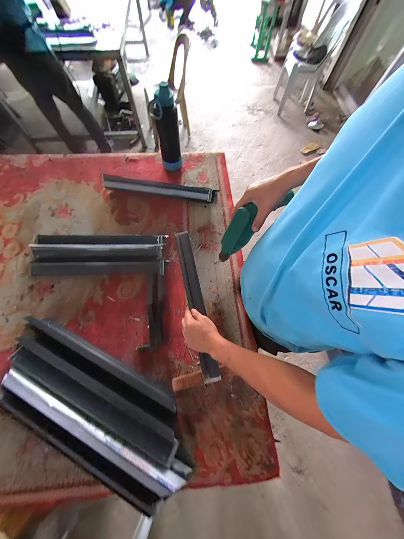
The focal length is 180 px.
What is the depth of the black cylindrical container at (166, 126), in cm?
74.7
